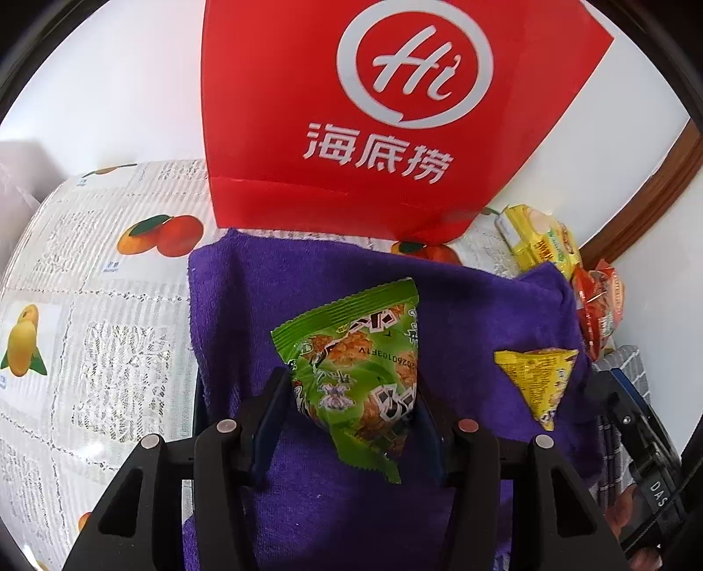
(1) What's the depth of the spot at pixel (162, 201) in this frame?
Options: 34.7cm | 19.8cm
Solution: 19.8cm
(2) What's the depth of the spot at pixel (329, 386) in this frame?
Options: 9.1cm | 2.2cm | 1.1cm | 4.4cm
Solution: 9.1cm
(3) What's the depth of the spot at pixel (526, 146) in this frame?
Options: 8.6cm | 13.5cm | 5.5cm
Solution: 13.5cm
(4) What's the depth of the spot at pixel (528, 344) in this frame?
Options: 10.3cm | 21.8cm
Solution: 21.8cm
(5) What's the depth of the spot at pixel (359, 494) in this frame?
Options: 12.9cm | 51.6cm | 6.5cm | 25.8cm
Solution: 12.9cm
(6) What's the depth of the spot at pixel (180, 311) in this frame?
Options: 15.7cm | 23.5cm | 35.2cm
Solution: 15.7cm
